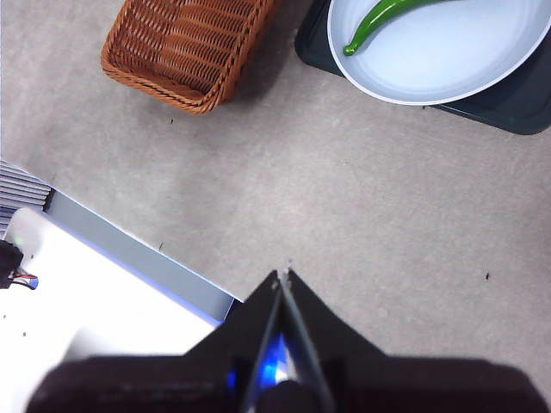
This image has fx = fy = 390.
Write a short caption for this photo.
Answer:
Gripper above a tabletop with pepper and basket
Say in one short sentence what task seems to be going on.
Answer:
A robot gripper seems to be set up to move the green pepper between the plate and the basket.
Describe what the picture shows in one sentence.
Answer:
A dark gripper hangs over a grey-beige surface with a brown woven basket at the top left and a green pepper on a white dish over a dark tray at the top right.
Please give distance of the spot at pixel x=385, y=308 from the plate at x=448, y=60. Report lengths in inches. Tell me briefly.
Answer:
Around 9.5 inches, point to point.
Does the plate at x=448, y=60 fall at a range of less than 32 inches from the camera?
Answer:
Yes
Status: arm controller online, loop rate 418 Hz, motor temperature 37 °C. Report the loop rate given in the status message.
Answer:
418 Hz
